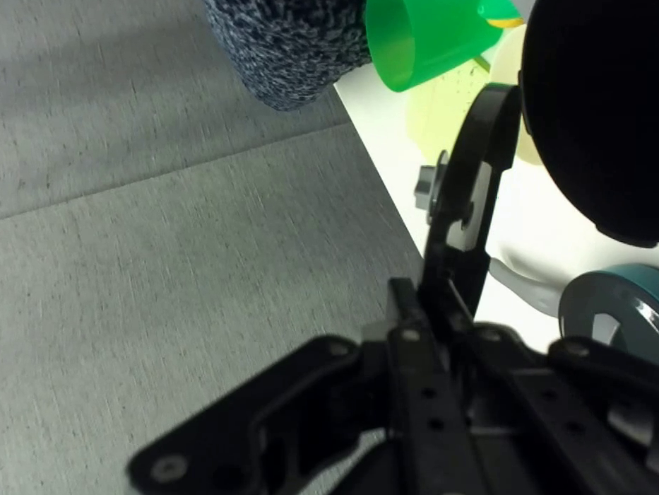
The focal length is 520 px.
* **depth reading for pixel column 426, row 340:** 4.9 in
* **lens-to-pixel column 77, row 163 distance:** 39.8 in
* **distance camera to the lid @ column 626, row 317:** 12.0 in
